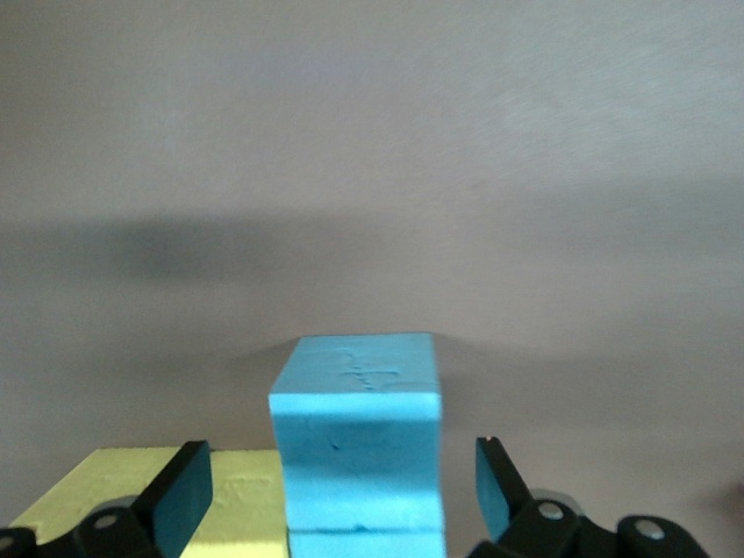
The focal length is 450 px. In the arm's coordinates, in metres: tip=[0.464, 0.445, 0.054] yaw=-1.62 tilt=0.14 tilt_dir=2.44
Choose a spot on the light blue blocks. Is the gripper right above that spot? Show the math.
Light blue blocks: at (357, 448)
Spot straight below the gripper: (345, 442)
Gap right in the image: about 0.004 m
Gap up in the image: about -0.003 m
Image right, in the arm's axes = (cos(yaw), sin(yaw)) = (cos(-1.62), sin(-1.62)) = (-0.049, -0.999)
Image up, in the arm's axes = (-sin(yaw), cos(yaw)) = (0.999, -0.049)
Move = gap right * image right + gap up * image up = 0.004 * (-0.049, -0.999) + (-0.003) * (0.999, -0.049) = (-0.003, -0.004) m
New position = tip + move = (0.464, 0.445) + (-0.003, -0.004) = (0.461, 0.441) m
Distance to move = sqrt((-0.003)^2 + (-0.004)^2) = 0.005 m
Lined up (within 0.02 m)? 0.005 < 0.02, so yes
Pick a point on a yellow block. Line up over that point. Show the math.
Yellow block: at (231, 506)
Spot straight below the gripper: (345, 442)
Gap right in the image: about -0.054 m
Gap up in the image: about -0.047 m
Image right, in the arm's axes = (cos(yaw), sin(yaw)) = (cos(-1.62), sin(-1.62)) = (-0.049, -0.999)
Image up, in the arm's axes = (-sin(yaw), cos(yaw)) = (0.999, -0.049)
Move = gap right * image right + gap up * image up = -0.054 * (-0.049, -0.999) + (-0.047) * (0.999, -0.049) = (-0.044, 0.056) m
New position = tip + move = (0.464, 0.445) + (-0.044, 0.056) = (0.420, 0.501) m
Distance to move = sqrt((-0.044)^2 + 0.056^2) = 0.071 m
Lined up before the move (within 0.02 m)? 0.071 >= 0.02, so no
